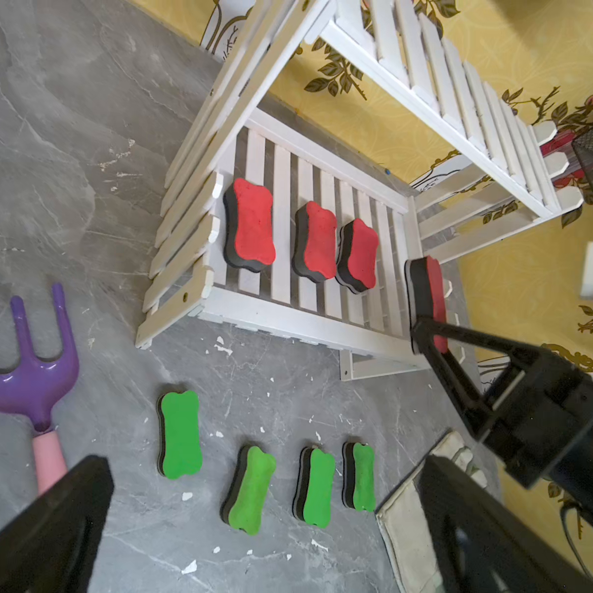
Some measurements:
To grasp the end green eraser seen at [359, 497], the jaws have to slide right.
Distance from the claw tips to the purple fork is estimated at 262 millimetres.
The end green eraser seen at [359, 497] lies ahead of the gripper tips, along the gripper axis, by 191 millimetres.
